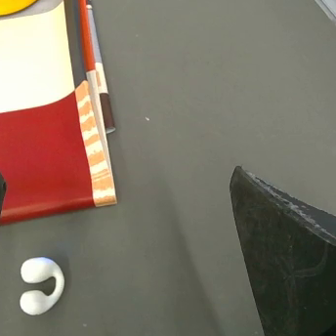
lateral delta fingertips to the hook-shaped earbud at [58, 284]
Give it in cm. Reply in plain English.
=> The side offset from the fingertips to the hook-shaped earbud at [58, 284] works out to 3.3 cm to the left.
